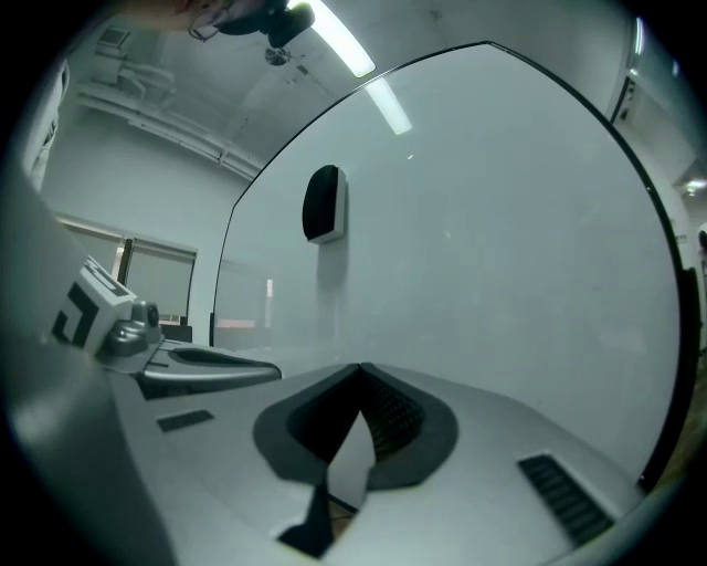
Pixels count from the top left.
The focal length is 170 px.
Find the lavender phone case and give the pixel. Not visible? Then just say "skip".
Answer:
skip
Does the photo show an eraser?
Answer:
Yep
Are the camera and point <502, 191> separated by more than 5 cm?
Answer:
Yep
